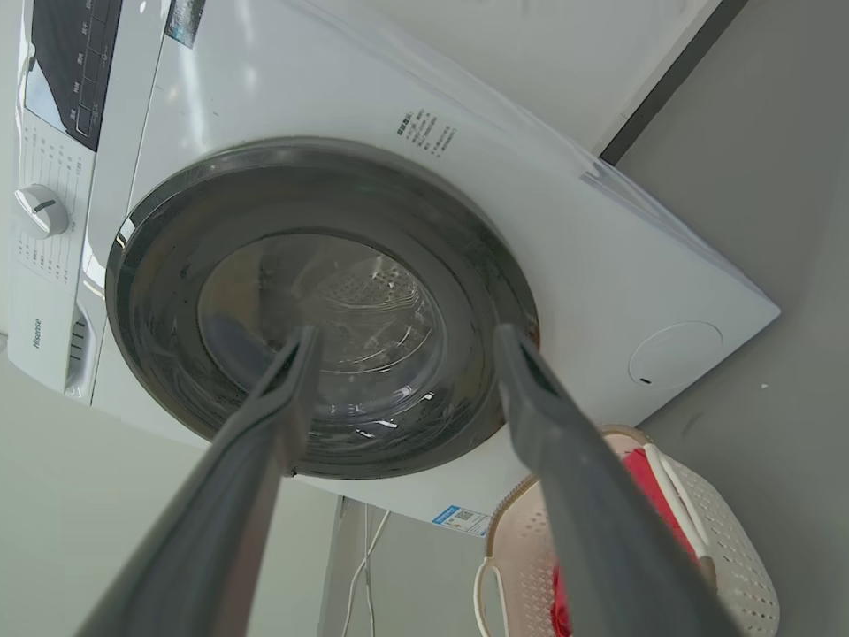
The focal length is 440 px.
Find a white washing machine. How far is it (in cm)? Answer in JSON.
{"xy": [280, 173], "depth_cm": 37.4}
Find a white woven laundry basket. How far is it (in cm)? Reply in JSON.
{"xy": [520, 558], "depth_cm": 61.5}
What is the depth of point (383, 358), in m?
0.607
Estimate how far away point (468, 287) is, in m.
0.445
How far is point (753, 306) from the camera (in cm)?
49.7
